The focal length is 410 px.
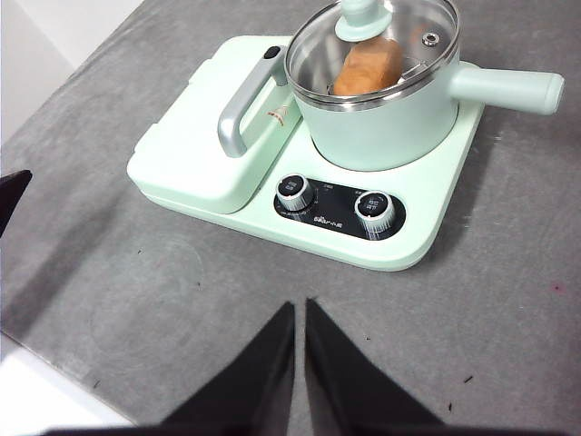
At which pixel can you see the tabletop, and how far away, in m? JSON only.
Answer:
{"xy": [508, 346], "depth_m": 0.328}

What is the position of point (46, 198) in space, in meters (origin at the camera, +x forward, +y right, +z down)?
(0.649, -0.396, -0.029)

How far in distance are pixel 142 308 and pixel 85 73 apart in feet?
2.05

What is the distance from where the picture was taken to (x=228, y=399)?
7.3 cm

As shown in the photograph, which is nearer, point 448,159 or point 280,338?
point 280,338

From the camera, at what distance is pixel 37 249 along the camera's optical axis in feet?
1.92

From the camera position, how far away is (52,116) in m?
0.80

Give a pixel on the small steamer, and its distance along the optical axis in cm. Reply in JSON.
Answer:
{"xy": [380, 114], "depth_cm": 33.9}

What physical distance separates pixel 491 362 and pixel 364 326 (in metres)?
0.10

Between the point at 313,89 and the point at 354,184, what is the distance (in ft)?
0.32

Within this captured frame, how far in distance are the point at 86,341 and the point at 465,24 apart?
626mm

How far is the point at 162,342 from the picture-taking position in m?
0.43

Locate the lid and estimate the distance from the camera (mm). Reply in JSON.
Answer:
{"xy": [373, 41], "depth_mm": 361}

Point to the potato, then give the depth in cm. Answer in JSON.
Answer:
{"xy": [365, 66], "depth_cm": 36.3}

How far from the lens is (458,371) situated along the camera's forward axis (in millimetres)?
329

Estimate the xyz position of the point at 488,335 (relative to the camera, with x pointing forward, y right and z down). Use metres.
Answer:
(0.337, 0.156, 0.098)

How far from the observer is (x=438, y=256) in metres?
0.39

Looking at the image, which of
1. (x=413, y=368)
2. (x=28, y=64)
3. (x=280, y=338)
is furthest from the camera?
(x=28, y=64)

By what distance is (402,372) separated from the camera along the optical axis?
342 mm

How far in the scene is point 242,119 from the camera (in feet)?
1.41
